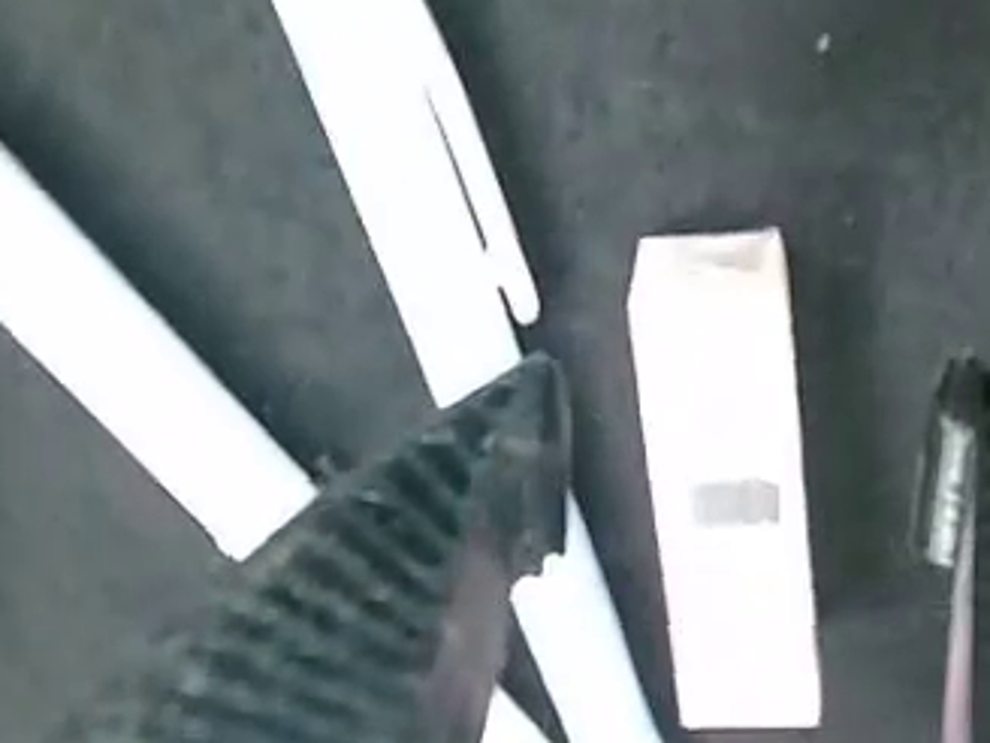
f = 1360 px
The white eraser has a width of 1.6 centimeters.
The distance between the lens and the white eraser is 15.0 centimeters.
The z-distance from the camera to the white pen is 14.2 centimeters.
